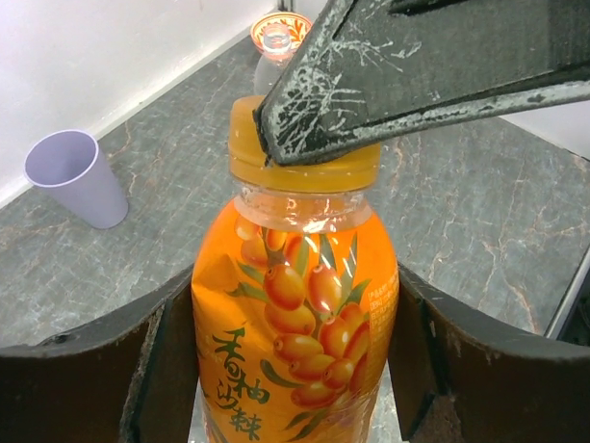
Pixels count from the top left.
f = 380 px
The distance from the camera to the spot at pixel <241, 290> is ten centimetres.
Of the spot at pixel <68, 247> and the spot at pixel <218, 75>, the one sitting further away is the spot at pixel <218, 75>.
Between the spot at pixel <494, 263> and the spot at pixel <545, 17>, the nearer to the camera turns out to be the spot at pixel <545, 17>.
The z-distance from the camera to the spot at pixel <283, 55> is forty-one centimetres.
